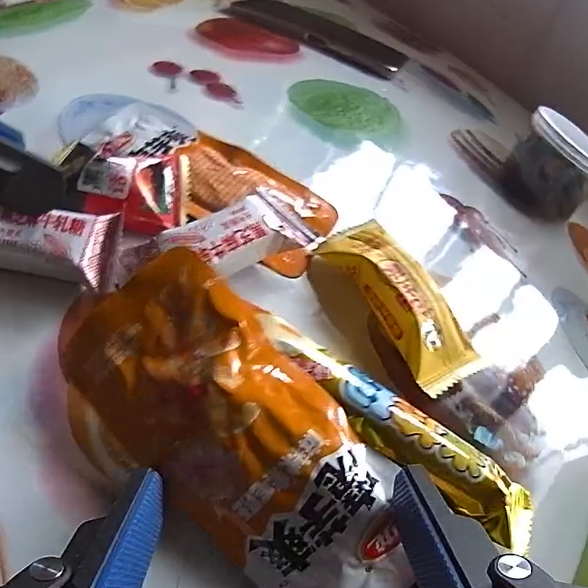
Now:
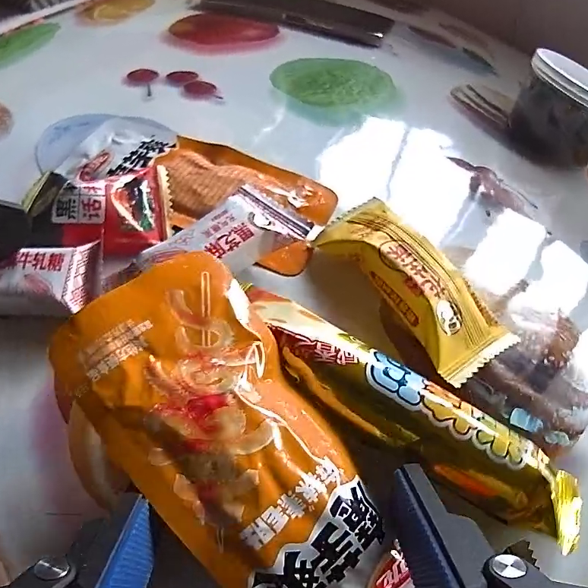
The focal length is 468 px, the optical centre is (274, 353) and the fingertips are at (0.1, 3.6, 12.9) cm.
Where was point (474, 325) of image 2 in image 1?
[452, 346]
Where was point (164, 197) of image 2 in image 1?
[183, 185]
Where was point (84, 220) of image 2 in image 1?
[108, 193]
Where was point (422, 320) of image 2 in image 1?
[406, 335]
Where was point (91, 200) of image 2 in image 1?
[118, 176]
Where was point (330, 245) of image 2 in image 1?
[330, 255]
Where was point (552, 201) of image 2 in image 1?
[531, 248]
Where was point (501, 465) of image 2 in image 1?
[461, 477]
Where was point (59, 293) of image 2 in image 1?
[77, 258]
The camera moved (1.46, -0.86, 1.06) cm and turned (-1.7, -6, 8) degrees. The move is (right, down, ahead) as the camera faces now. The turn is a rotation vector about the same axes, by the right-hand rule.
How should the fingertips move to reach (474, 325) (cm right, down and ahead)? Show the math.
Match in image 1: (452, 346)
Lens distortion: too large to triangulate
Estimated depth ≈ 15.2 cm
Right of the camera ≈ 6.9 cm
Down from the camera ≈ -1.0 cm
From the fingertips = (right, down, depth) − fingertips = (6.9, -1.0, 15.2) − (0.1, 3.6, 12.9) = (6.8, -4.6, 2.3) cm
Is that point where the fingertips would close? no
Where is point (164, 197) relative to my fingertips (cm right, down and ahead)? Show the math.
Match in image 1: (183, 185)
Lens distortion: small
Without the rotation = (183, 185) rotated by (1.7, 6, -8) degrees = (209, 183)
Parallax in x = 209 − 164 = 45 px
Pixels from centre = 209 − 274 = -65 px
Depth = (focal length × move right − pixels from centre × move ahead) ÷ parallax = (468 × 1.46 − (-65) × 1.06) ÷ 45 = (683.28 − (-68.9)) ÷ 45 = 752.18 ÷ 45 = 16.7 cm
Right of the camera ≈ -4.2 cm
Down from the camera ≈ -5.9 cm
From the fingertips = (right, down, depth) − fingertips = (-4.2, -5.9, 16.7) − (0.1, 3.6, 12.9) = (-4.3, -9.5, 3.8) cm
Is that point where the fingertips would close? no
